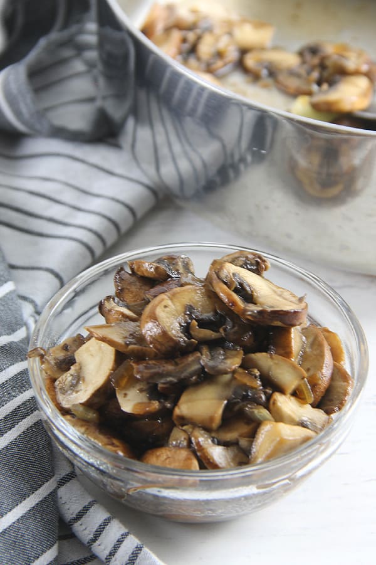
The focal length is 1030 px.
true length of the pile of mushrooms located at (199, 366) ... 101 millimeters
the pale mushroom slice located at (255, 296) size along longest axis ... 37 millimeters
the glass bowl located at (194, 484) width across ... 108 millimeters
